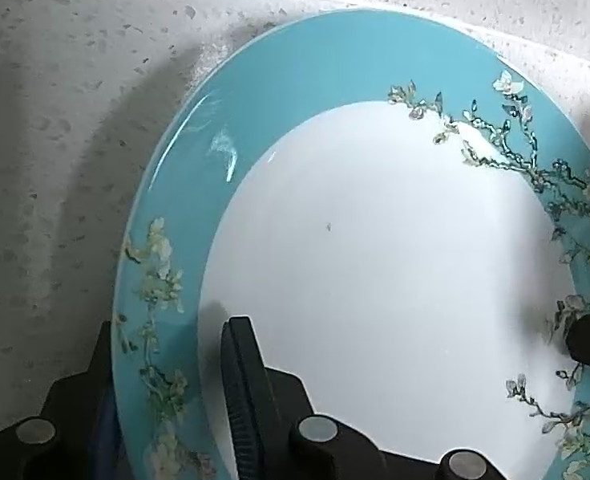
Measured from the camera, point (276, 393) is 93 mm away.
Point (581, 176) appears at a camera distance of 208 mm.
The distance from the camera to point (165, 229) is 114 mm.
